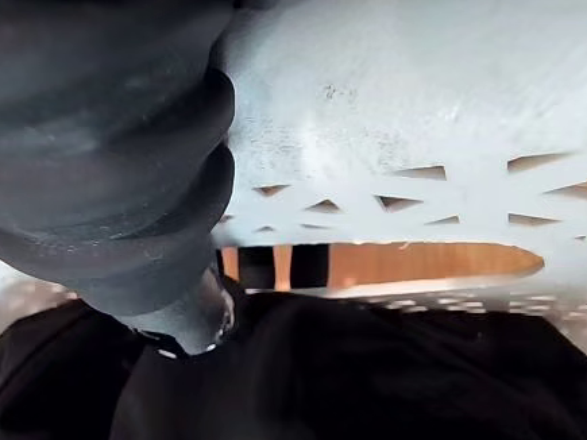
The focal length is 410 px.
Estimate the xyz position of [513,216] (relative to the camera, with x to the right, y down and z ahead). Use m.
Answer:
(0.044, -0.001, 0.080)

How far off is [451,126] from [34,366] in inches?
5.91

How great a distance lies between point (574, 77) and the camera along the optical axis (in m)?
0.049

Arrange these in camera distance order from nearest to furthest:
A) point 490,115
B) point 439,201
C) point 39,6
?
point 39,6
point 490,115
point 439,201

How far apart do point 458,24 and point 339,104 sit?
1.9 cm

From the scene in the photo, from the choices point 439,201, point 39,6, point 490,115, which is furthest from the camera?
point 439,201

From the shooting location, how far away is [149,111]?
0.148ft

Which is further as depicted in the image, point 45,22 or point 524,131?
point 524,131

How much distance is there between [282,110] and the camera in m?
0.063

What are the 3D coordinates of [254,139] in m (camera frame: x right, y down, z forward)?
(-0.006, -0.013, 0.069)

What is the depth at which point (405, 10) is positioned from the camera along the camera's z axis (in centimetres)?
4.5

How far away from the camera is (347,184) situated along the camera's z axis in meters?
0.076

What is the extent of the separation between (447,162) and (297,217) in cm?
3.5

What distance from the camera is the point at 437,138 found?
62mm

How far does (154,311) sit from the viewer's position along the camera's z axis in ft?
0.253

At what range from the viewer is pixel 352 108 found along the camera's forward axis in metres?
0.060

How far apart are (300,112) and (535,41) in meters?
0.031

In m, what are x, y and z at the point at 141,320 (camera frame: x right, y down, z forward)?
(-0.031, 0.020, 0.082)

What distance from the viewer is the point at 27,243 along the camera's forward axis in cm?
5.9

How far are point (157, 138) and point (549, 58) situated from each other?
1.78 inches

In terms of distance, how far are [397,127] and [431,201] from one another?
2.3 cm

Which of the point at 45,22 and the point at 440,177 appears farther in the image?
the point at 440,177
